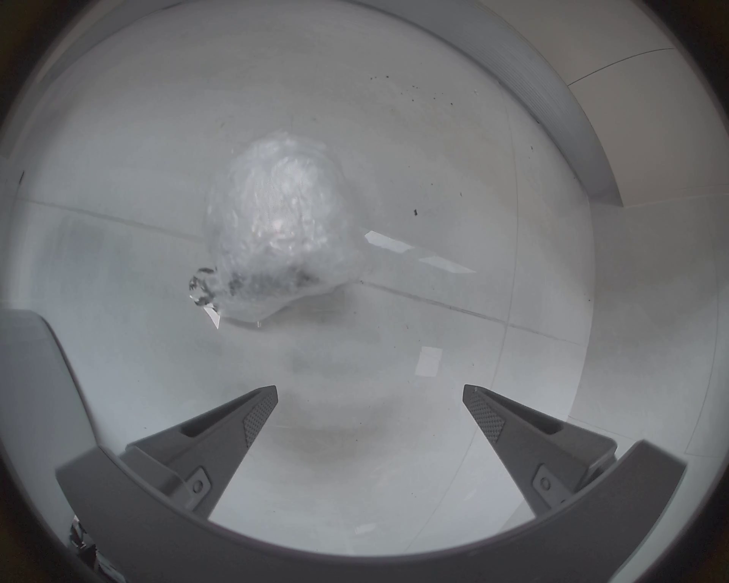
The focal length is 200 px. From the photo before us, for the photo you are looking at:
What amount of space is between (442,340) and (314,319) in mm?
101

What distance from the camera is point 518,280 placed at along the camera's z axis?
0.183 meters

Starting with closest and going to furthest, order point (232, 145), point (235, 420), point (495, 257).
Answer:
point (235, 420) < point (232, 145) < point (495, 257)

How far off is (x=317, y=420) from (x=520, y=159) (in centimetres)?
37.7

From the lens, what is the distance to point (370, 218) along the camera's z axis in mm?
129

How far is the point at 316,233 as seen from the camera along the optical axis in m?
0.073

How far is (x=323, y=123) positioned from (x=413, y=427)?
24.8cm

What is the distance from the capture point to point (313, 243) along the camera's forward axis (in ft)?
0.239

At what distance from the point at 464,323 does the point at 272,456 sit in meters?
0.183

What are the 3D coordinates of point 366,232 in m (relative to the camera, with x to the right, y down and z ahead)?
(0.002, -0.040, 0.128)

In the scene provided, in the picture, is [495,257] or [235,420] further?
[495,257]

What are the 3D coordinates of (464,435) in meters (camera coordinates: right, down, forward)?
(0.106, 0.152, 0.165)

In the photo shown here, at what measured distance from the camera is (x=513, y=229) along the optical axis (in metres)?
0.180

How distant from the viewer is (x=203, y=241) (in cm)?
9.5

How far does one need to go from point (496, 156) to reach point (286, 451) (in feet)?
1.142

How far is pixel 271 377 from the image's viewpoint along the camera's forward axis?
0.109 m

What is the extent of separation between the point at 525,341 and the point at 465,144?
231 mm

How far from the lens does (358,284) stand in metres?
0.127

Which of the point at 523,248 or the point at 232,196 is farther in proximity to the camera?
the point at 523,248

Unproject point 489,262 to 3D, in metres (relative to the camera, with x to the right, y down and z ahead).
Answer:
(0.117, -0.028, 0.165)

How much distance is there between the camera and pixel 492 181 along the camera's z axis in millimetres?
169

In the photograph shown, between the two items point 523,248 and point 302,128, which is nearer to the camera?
point 302,128

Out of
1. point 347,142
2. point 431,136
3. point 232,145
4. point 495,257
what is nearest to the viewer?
point 232,145
